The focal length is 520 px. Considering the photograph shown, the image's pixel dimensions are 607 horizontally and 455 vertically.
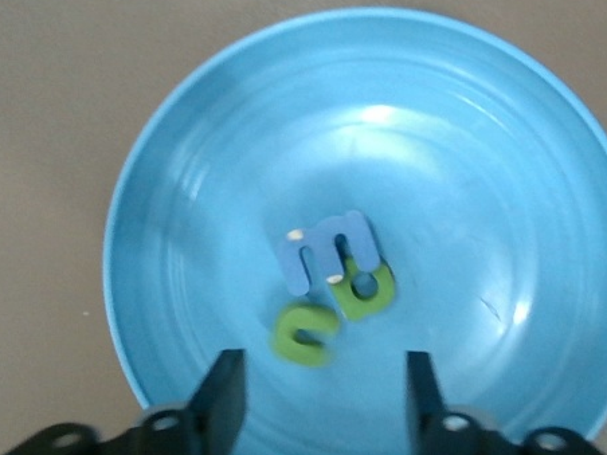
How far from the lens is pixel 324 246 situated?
0.205 meters

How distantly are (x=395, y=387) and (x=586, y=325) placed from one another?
0.257ft

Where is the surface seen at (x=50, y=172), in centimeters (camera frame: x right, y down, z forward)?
(-10.6, -2.4, 22.9)

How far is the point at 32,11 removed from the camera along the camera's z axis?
8.59 inches

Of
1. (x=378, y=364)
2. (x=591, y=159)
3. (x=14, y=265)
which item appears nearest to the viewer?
(x=591, y=159)

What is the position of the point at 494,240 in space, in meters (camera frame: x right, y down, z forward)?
(0.075, 0.005, 0.197)

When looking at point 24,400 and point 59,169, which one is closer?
point 59,169

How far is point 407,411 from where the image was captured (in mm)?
149

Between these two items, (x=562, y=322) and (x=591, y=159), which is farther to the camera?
(x=562, y=322)

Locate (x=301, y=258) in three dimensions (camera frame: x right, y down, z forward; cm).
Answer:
(0.0, 1.2, 21.0)

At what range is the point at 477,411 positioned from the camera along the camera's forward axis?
20.5 cm

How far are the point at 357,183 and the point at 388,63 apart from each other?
4.7cm

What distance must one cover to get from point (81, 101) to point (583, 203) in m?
0.202

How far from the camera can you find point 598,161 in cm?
17.1

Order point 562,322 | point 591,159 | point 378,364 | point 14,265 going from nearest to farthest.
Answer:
point 591,159 → point 562,322 → point 378,364 → point 14,265

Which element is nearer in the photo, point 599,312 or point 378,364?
point 599,312

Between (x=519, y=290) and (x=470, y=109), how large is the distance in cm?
7.3

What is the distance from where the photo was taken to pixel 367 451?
0.218m

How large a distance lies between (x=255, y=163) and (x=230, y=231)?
30 millimetres

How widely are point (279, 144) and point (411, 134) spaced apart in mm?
51

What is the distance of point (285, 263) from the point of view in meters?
0.211

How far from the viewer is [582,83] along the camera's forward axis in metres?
0.186

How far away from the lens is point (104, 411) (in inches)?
9.62
